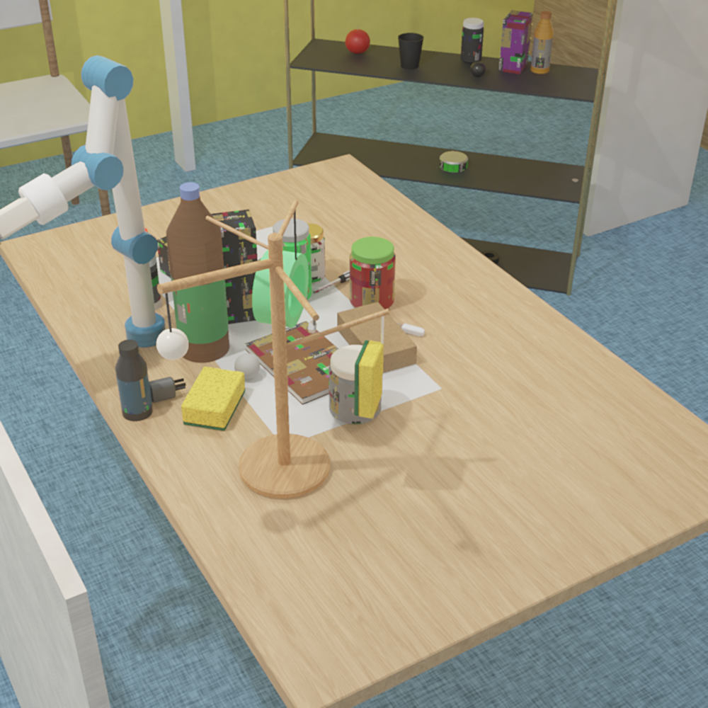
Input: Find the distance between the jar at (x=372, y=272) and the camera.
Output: 1.93 meters.
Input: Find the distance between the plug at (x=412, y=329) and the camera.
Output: 1.92 meters.
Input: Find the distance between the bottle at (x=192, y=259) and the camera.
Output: 1.74 meters.
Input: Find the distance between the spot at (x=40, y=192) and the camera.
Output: 1.57 meters.
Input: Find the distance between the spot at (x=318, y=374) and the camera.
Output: 1.81 meters.
